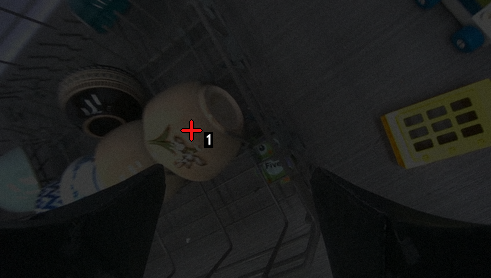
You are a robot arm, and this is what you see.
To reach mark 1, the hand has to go left.
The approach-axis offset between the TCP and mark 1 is 8.0 cm.
